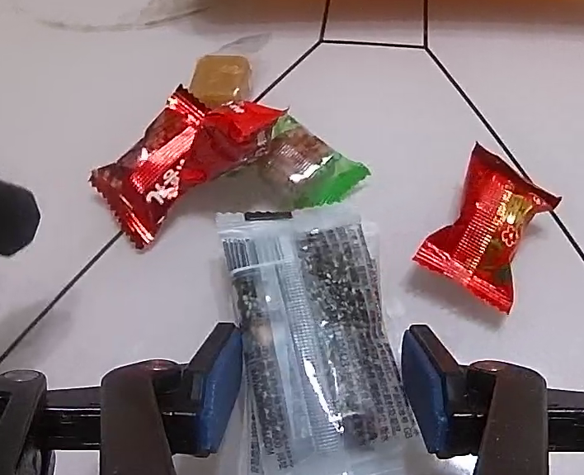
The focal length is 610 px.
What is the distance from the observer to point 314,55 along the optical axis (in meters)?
0.252

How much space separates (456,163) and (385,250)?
4.5 centimetres

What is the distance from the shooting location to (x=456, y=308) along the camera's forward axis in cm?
18.9

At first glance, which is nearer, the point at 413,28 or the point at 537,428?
the point at 537,428

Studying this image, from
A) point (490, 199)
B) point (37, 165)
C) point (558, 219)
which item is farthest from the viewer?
point (37, 165)

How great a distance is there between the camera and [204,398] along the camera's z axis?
98 millimetres

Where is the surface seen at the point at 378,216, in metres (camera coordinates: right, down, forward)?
(0.029, -0.007, 0.209)

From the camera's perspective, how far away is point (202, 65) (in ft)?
0.764

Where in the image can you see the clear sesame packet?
[313, 347]

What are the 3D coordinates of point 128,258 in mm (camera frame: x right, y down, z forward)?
(-57, 8, 209)

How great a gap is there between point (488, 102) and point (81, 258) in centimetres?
16.5

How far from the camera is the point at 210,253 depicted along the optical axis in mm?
207

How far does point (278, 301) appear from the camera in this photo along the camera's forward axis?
0.477ft

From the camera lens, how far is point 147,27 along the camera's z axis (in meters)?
0.273

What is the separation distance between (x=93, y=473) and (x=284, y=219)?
9.7cm

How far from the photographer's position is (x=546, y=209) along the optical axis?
185 mm

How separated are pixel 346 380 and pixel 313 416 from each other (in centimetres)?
1.1

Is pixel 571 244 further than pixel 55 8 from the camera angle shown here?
No
